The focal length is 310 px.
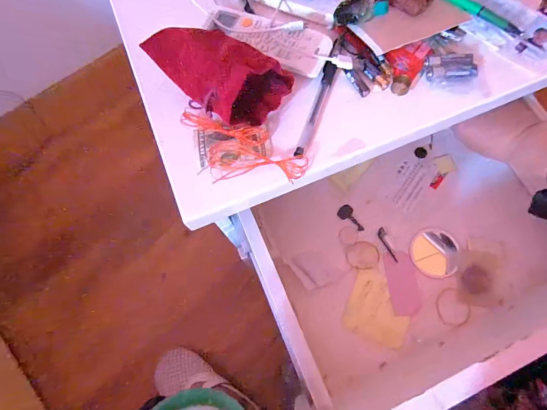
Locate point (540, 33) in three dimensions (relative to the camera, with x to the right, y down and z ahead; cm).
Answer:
(28.4, -18.2, 30.7)

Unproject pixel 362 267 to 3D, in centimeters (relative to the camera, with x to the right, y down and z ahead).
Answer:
(11.6, 8.0, 39.2)

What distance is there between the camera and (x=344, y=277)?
0.387 metres

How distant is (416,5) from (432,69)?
0.201 feet

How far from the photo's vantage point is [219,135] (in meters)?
0.288

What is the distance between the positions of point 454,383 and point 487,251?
0.222 meters

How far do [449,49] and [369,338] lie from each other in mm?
331

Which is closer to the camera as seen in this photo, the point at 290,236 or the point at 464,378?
the point at 464,378

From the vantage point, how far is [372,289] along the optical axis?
0.382m

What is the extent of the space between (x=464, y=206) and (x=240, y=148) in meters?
0.326

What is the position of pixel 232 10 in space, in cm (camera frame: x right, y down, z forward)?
(-4.1, -20.1, 32.8)

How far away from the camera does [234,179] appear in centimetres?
27.8

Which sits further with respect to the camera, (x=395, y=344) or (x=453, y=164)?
(x=453, y=164)

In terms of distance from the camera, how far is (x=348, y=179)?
43.4 centimetres

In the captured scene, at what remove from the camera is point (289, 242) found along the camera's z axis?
404 millimetres

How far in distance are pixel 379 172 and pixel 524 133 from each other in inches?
6.78

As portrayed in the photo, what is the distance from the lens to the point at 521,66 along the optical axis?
0.294 meters

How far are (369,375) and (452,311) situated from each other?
0.424ft

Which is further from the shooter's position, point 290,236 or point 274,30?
point 290,236

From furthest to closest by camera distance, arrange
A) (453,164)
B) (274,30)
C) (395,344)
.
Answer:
(453,164)
(395,344)
(274,30)

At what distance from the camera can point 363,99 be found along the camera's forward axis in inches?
11.68

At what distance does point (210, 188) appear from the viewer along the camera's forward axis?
0.274 metres

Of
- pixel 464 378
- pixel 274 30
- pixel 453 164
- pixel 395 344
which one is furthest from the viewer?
pixel 453 164
